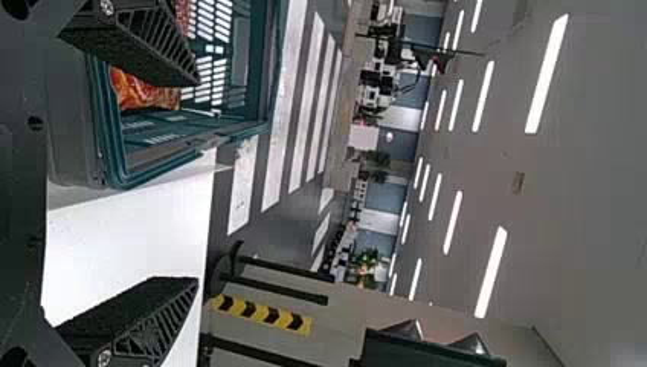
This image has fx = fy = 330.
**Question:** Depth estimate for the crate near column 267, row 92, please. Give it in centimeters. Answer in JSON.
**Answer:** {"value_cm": 46.4}

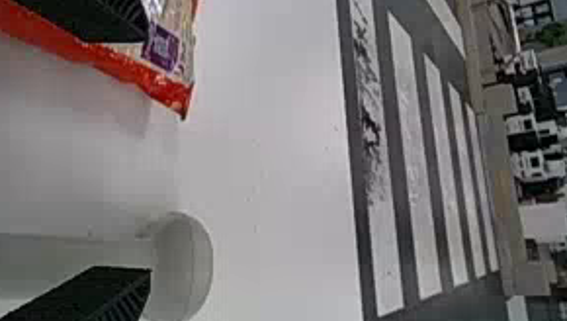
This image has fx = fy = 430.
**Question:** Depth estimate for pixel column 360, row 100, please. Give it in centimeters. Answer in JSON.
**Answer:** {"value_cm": 260.8}

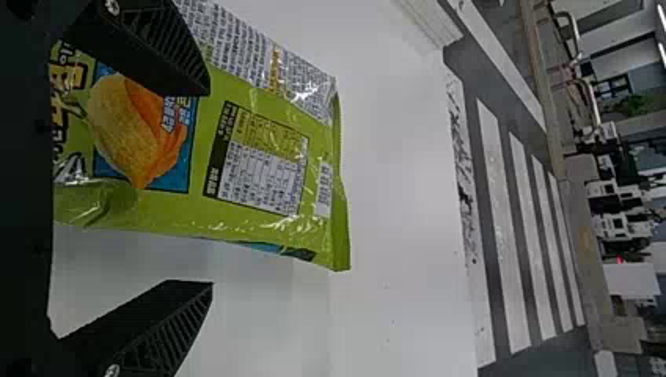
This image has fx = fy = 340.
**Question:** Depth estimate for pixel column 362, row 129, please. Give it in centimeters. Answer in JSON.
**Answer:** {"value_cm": 40.2}

